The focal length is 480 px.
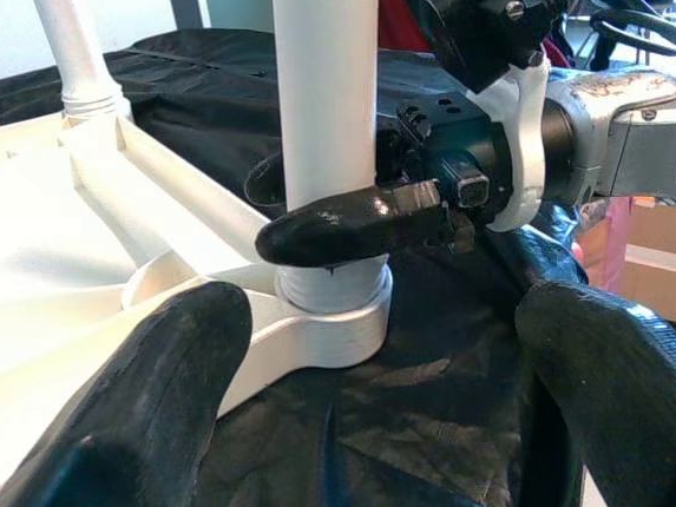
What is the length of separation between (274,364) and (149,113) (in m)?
0.339

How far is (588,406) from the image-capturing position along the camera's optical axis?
0.078 metres

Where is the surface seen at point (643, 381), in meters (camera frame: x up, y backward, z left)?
(-0.018, -0.066, -0.043)

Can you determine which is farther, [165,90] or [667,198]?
[165,90]

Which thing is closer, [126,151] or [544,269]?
[544,269]

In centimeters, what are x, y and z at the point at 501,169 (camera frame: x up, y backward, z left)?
(3.4, -19.0, -6.6)

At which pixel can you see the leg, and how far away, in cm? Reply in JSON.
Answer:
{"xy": [327, 113], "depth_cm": 16.9}

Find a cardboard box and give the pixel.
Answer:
[675,264]

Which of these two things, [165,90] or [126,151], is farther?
[165,90]

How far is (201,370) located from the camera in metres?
0.078

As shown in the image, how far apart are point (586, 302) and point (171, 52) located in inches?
26.36

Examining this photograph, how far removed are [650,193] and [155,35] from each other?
73.2 cm

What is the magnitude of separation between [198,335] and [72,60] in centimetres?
39.5

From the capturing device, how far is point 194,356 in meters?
0.076

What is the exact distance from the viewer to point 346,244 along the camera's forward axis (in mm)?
177

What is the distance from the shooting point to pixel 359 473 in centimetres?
18.5

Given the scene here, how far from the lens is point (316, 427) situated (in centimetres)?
19.9

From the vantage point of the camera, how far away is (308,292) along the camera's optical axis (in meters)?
0.207

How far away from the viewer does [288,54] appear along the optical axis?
0.163m
